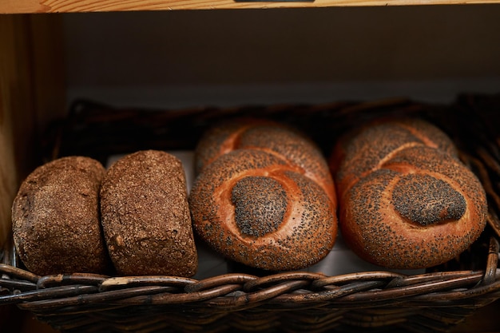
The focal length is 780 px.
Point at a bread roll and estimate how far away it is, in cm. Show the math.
Pixel: (406, 196)
Endpoints: (348, 136), (460, 251)
Apparent size = sqrt((460 - 348)**2 + (251 - 136)**2) = 161 px
Actual size ~ 14.6 cm
Depth = focal length * actual size / apparent size = 780 * 14.6 / 161 = 70.7 cm
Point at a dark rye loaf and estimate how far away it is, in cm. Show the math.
Pixel: (148, 216)
Endpoints: (136, 153), (160, 273)
Apparent size = sqrt((160 - 136)**2 + (273 - 153)**2) = 122 px
Actual size ~ 10.4 cm
Depth = focal length * actual size / apparent size = 780 * 10.4 / 122 = 66.5 cm
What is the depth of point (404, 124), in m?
0.827
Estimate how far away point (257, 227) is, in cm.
68.0
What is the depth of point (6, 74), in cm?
74.3
